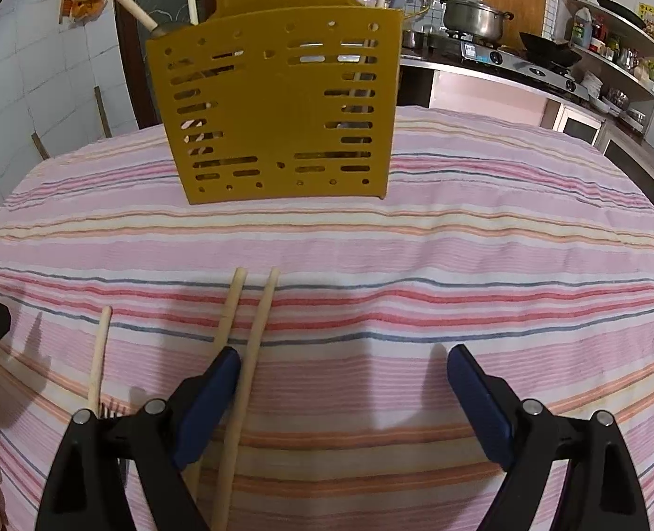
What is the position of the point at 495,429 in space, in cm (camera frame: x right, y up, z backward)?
(5.0, -5.0, -6.5)

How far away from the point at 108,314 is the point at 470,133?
35.9cm

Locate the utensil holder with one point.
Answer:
(274,110)

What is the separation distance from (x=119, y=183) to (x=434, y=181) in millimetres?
297

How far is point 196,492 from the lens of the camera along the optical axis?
0.081 meters

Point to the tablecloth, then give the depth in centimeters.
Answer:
[481,250], 15.8 centimeters

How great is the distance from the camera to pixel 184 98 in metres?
0.142

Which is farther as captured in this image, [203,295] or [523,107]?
[523,107]

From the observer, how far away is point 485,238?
0.542 ft

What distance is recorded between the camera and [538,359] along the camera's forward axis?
0.111 metres

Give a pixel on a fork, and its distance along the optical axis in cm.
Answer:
(113,406), 10.1 cm

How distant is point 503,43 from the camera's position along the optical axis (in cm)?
94.0

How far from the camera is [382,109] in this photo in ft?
0.507

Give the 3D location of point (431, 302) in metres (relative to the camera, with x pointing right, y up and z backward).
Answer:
(0.052, -0.018, -0.137)

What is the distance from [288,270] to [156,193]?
153 mm

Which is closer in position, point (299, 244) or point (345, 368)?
point (345, 368)

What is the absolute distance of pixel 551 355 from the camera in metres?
0.111

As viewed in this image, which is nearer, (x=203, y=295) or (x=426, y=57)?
(x=203, y=295)

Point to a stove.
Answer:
(520, 59)

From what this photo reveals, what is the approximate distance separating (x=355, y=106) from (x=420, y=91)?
886 millimetres

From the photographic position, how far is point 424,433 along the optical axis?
9.7 centimetres
